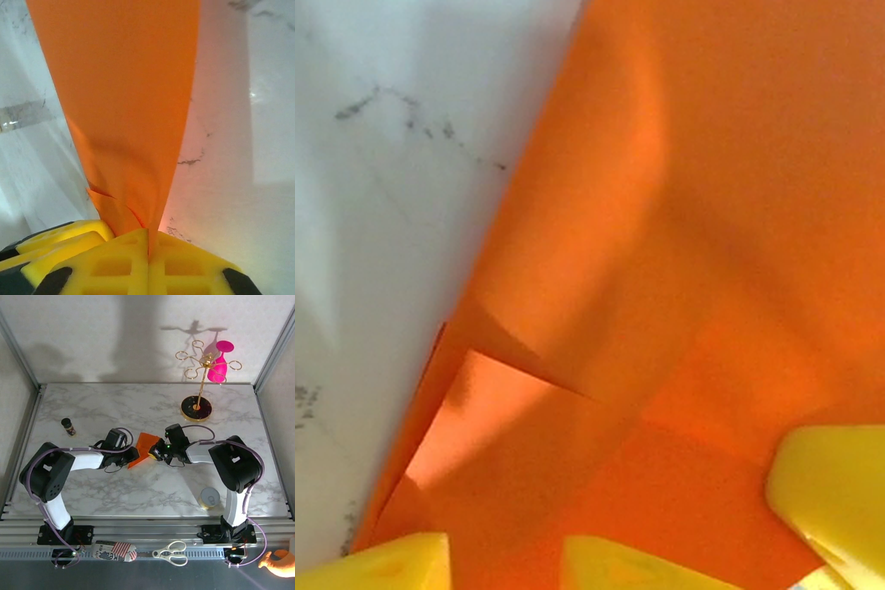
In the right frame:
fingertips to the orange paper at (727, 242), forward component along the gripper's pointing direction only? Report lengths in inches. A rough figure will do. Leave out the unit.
2

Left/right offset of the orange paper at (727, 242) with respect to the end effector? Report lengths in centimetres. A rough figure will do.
right 4

